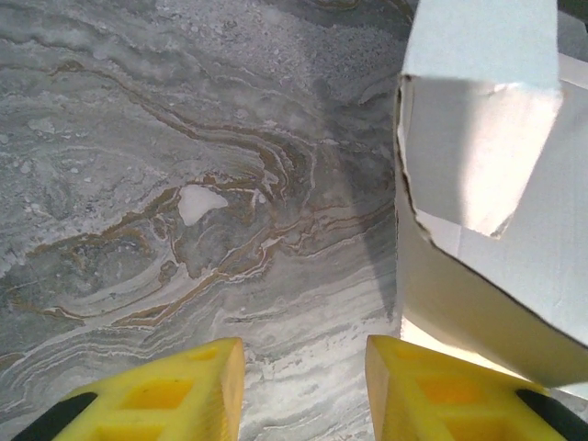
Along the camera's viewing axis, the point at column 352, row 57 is 22 cm out.
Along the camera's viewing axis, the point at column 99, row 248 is 15 cm out.
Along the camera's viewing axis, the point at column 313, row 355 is 16 cm out.
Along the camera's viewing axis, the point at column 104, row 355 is 14 cm out.
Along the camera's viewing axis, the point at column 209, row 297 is 15 cm out.
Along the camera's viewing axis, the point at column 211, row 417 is 6 cm out.
